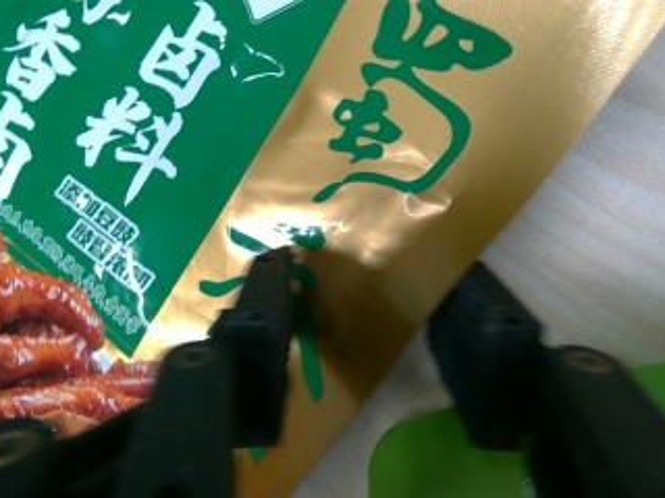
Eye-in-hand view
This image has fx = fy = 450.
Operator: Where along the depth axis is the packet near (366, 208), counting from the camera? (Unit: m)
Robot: Around 0.084 m.
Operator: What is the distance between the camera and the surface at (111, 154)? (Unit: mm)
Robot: Around 112 mm.
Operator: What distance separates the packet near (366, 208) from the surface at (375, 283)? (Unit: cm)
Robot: Around 1.4 cm.
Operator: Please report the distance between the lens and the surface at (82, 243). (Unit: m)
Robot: Around 0.114 m.
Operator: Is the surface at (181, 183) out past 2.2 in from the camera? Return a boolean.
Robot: True
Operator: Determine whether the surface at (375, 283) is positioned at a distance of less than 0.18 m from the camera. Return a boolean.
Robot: True
